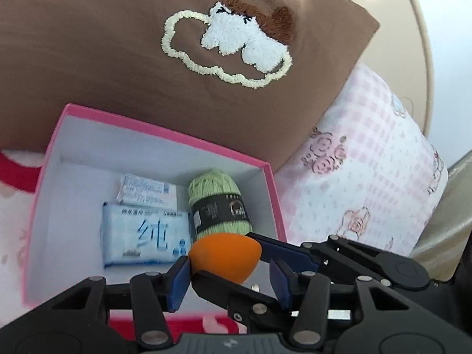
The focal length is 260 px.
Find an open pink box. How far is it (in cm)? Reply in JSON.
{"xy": [157, 133], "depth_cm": 29.1}
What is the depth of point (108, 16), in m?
0.20
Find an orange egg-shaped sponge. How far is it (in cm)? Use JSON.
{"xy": [223, 257], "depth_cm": 15.4}
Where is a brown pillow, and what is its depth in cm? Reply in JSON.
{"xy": [88, 57], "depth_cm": 21.3}
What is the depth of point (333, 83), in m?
0.32
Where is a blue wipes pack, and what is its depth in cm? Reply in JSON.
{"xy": [143, 241], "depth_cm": 30.9}
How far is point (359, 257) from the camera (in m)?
0.16
